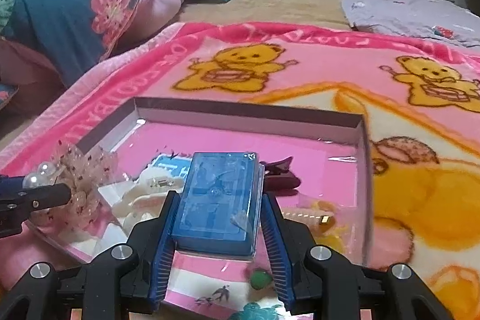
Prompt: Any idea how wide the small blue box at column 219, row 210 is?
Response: 0.032 m

